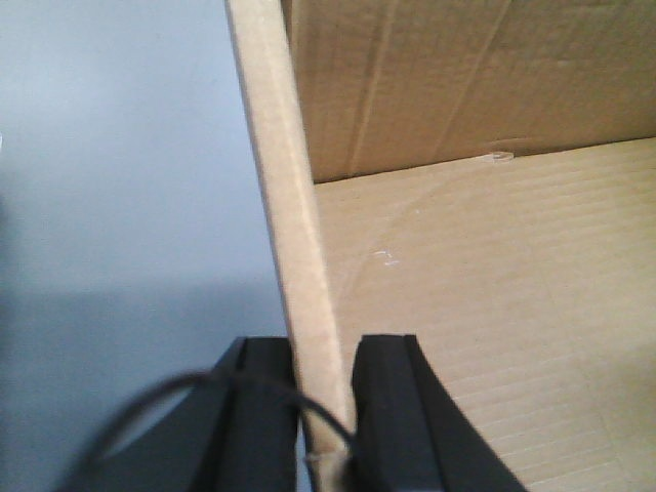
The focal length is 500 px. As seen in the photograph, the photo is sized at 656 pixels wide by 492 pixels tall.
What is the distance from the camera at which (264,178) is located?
9.9 centimetres

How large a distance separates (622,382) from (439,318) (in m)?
0.11

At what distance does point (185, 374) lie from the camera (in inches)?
12.88

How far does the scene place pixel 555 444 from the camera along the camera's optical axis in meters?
0.28

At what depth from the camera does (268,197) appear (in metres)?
0.10

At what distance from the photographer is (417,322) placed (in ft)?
0.98

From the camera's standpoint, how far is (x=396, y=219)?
325mm

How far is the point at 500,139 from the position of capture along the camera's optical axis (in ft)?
1.10

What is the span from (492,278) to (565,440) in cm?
9.5

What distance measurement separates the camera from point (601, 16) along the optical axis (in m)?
0.24

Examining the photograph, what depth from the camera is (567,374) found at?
0.29 metres

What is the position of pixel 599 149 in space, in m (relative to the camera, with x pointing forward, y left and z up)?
(0.362, -0.201, 0.053)

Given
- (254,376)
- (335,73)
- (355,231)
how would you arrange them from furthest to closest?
(355,231) > (335,73) > (254,376)

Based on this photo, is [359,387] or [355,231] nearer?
[359,387]

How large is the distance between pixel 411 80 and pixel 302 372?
0.21 meters

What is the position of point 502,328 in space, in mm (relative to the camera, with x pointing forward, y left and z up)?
(301, -111, -62)

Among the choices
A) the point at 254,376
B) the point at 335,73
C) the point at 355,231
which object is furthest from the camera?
the point at 355,231

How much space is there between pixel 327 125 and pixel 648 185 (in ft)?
0.77

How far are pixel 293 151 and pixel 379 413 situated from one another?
53 millimetres

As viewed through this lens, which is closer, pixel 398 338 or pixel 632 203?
pixel 398 338

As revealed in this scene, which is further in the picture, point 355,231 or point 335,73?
point 355,231

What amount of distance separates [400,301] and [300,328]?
0.737 feet

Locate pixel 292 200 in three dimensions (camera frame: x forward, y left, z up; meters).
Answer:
(0.099, 0.004, 0.005)
